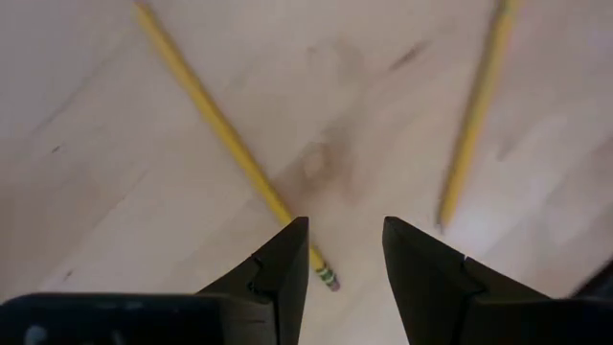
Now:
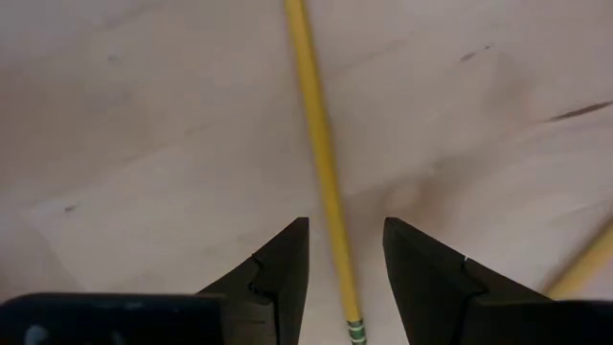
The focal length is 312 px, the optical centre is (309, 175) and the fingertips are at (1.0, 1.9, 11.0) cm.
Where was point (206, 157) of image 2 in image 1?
[159, 188]
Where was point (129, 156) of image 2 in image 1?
[102, 212]
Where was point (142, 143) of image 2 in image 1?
[108, 197]
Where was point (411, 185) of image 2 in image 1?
[316, 152]
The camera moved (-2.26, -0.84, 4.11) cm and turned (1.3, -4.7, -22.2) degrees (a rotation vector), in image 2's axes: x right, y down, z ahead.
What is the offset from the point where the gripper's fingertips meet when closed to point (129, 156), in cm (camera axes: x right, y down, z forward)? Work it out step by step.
Match in image 1: (102, 212)
Lens distortion: small
With the camera's turn undone = (102, 212) rotated by (-1.3, 4.7, 22.2) degrees = (136, 145)
Disparity in y = 145 - 156 = -11 px
Pixels from centre = 145 - 175 = -30 px
Depth = (focal length * move down - pixels from centre * move ahead) / disparity = (312 * (-0.84) - (-30) * 4.11) / (-11) = (-262.08 - (-123.3)) / (-11) = -138.78 / (-11) = 12.6 cm
Right of the camera = (x - centre x) * depth / focal length = (129 - 309) * 12.6 / 312 = -7.3 cm
Down from the camera = (y - centre y) * depth / focal length = (156 - 175) * 12.6 / 312 = -0.8 cm
Offset = (right, down, depth) - fingertips = (-7.3, -0.8, 12.6) - (1.0, 1.9, 11.0) = (-8.3, -2.7, 1.6) cm
Would the fingertips close on that exact spot? no
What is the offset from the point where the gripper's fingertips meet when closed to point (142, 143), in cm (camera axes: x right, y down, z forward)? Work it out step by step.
Match in image 1: (108, 197)
Lens distortion: small
With the camera's turn undone = (108, 197) rotated by (-1.3, 4.7, 22.2) degrees = (147, 134)
Disparity in y = 134 - 143 = -9 px, too small to triangulate
Depth by eye ≈ 12.5 cm
Right of the camera = (x - centre x) * depth / focal length = (142 - 309) * 12.5 / 312 = -6.7 cm
Down from the camera = (y - centre y) * depth / focal length = (143 - 175) * 12.5 / 312 = -1.3 cm
Offset = (right, down, depth) - fingertips = (-6.7, -1.3, 12.5) - (1.0, 1.9, 11.0) = (-7.7, -3.2, 1.5) cm
Would the fingertips close on that exact spot? no
